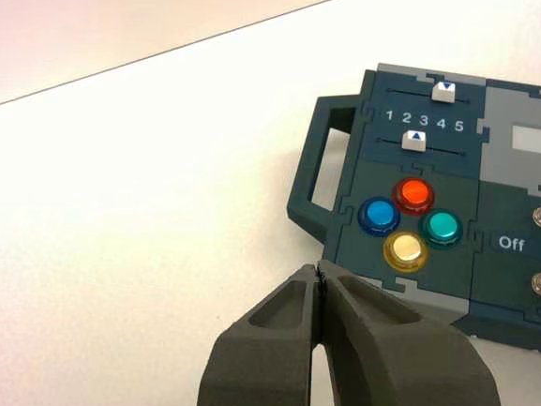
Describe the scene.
A dark panel with grey sections and a side handle lies on a pale surface, partly cut off at the right. It has two white sliders by the numbers 1 to 5, and red, blue, green and yellow buttons below them. Dark gripper fingers reach in from the bottom of the view.
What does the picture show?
It shows a gripper near a dark control panel with coloured buttons and sliders on a pale surface.
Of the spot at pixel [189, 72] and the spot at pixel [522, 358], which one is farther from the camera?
the spot at pixel [189, 72]
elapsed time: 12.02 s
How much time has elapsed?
12.02 s have elapsed.
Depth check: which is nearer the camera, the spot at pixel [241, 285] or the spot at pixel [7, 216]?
the spot at pixel [241, 285]
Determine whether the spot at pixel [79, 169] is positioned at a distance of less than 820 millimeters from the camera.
yes
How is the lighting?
The lighting is bright, with the pale surface looking washed out on the left.
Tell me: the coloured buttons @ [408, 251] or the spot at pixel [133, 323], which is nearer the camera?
the coloured buttons @ [408, 251]
